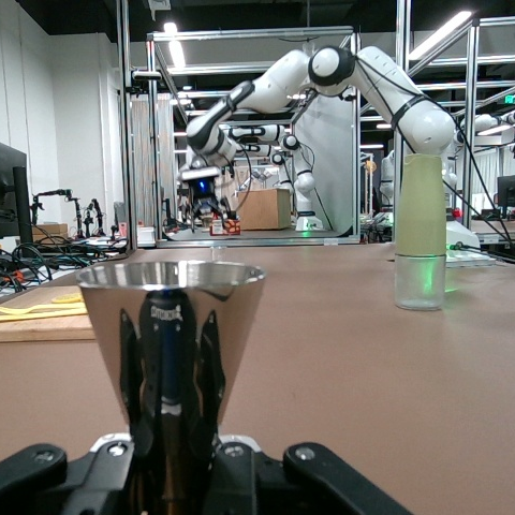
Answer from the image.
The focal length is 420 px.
Given the metal jigger at 171,321 and the bottle at 421,211, the farther one from the lens is the bottle.
Measured end to end, the bottle at 421,211 is approximately 0.230 m.
The scene depth at the wooden cutting board at 63,327 is 0.537 m.
